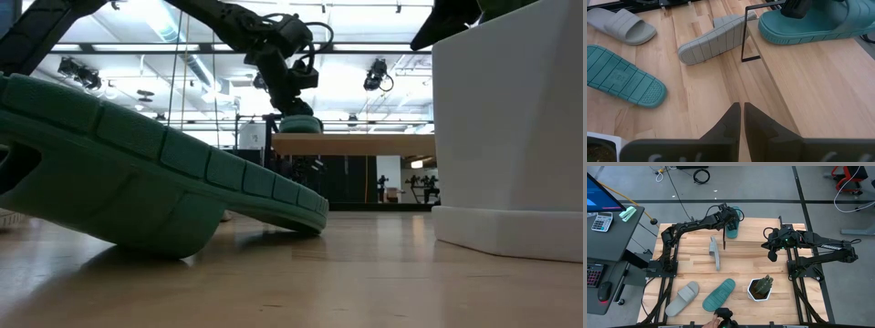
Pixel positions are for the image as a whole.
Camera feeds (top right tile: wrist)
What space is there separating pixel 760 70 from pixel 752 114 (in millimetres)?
369

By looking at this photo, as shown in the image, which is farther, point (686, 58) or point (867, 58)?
point (686, 58)

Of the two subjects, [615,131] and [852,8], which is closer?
[852,8]

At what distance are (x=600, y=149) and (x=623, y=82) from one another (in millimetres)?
189

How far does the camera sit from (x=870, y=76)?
0.253 metres

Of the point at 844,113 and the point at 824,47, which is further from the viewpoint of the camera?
the point at 824,47

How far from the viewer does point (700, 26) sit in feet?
1.780

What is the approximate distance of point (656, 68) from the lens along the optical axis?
451 mm

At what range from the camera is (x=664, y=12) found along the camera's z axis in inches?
23.29

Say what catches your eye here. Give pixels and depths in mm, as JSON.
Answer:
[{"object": "teal slide", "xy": [812, 25], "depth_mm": 282}, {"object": "shelf", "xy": [803, 71], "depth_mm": 260}]

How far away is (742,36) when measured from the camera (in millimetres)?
449

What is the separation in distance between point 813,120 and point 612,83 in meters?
0.449

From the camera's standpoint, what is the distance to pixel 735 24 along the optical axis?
39.8cm

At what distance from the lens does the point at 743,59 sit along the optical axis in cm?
45.7

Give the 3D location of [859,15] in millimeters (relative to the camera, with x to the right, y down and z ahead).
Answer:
(226, -115, 251)

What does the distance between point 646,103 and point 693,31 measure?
301 millimetres

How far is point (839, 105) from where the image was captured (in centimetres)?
22.8

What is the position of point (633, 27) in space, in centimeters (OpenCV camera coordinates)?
(-33.0, -18.7, 49.5)
